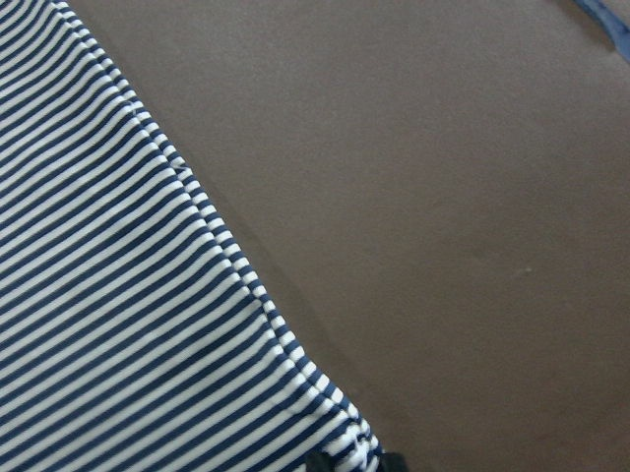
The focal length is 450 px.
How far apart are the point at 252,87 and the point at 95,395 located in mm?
133

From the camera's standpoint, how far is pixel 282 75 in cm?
18.8

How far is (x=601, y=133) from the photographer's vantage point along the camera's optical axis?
0.170 metres

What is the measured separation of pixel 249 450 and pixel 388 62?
6.13 inches

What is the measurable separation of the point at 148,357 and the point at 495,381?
123mm

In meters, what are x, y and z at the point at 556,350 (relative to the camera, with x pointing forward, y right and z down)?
(0.156, 0.083, 0.040)

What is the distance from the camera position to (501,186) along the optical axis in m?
0.170

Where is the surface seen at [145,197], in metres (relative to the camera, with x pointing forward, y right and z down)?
(0.179, -0.067, -0.015)

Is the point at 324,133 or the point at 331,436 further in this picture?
the point at 324,133

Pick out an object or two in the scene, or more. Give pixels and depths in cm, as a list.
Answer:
- shirt [119, 325]: 17.0 cm

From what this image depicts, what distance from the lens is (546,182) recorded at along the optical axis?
168mm

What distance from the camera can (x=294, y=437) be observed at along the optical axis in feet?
0.511

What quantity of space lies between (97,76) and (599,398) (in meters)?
0.226

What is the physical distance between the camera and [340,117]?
0.181m

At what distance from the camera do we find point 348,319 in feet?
0.541

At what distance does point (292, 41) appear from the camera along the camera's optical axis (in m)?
0.191
